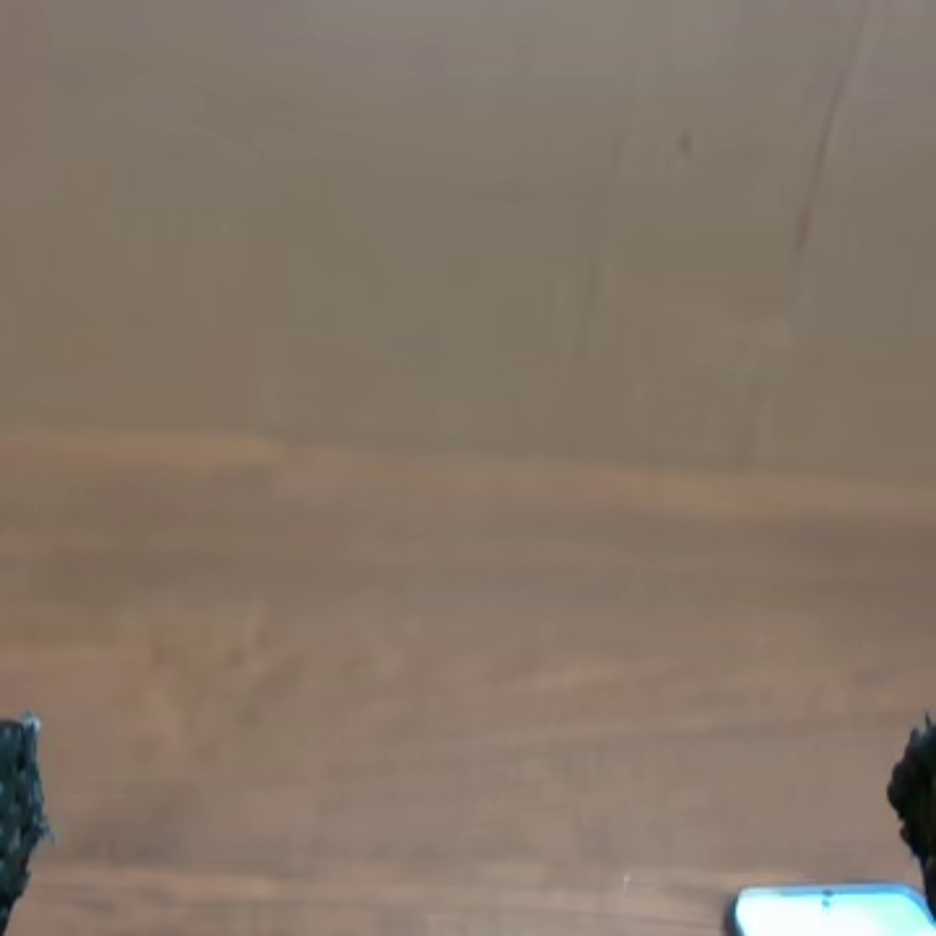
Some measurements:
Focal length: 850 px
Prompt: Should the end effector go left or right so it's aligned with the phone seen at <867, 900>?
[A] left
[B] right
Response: B

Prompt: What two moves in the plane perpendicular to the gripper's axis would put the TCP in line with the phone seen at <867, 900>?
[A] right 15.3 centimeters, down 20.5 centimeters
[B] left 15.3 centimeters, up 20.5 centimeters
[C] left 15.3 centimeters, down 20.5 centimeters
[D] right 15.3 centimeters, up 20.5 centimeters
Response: A

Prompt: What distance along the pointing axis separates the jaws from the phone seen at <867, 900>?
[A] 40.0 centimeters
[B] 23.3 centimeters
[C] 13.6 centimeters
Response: C

